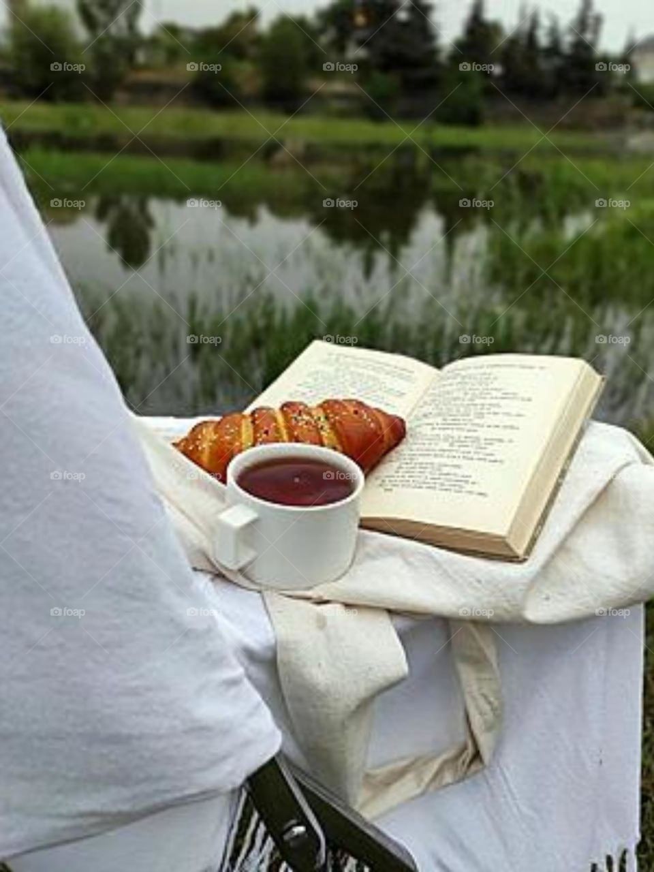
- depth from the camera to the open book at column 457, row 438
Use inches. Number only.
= 52.6
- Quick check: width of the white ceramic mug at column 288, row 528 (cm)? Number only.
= 10.6
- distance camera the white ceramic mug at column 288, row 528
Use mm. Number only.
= 1251
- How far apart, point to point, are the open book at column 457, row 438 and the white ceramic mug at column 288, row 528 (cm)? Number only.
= 16.3
